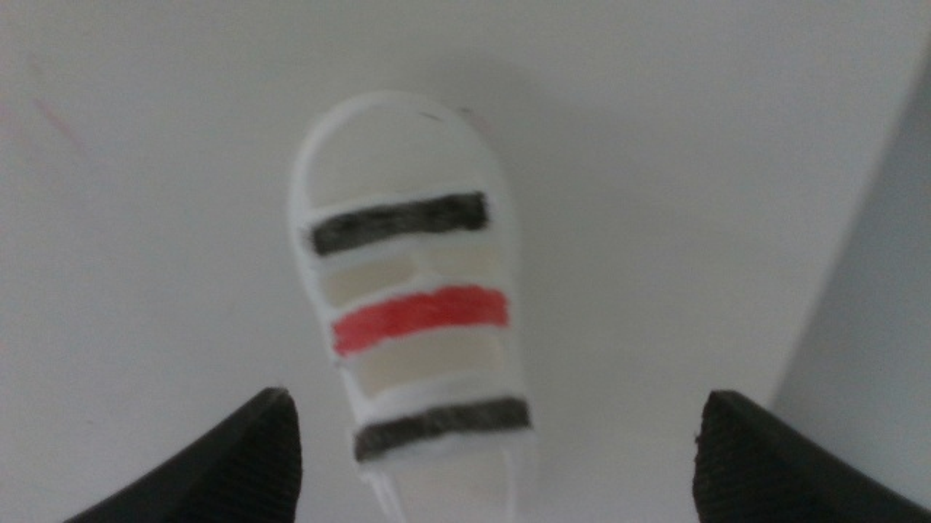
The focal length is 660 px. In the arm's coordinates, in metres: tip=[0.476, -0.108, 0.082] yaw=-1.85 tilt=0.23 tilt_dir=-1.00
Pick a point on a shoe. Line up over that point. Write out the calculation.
Shoe: pixel (410, 333)
Going straight down, the gripper lands at: (468, 381)
Error right in the picture ≈ -0.013 m
Error up in the picture ≈ 0.011 m
Picture right, in the arm's axes = (cos(yaw), sin(yaw)) = (cos(-1.85), sin(-1.85)) = (-0.276, -0.961)
Picture up, in the arm's axes = (-sin(yaw), cos(yaw)) = (0.961, -0.276)
Move = error right × picture right + error up × picture up = -0.013 × (-0.276, -0.961) + 0.011 × (0.961, -0.276) = (0.014, 0.009) m
New position = tip + move = (0.476, -0.108) + (0.014, 0.009) = (0.490, -0.099) m
Length of the move = √(0.014² + 0.009²) = 0.017 m
Lined up to begin with (within 0.02 m)? 0.017 < 0.02, so yes
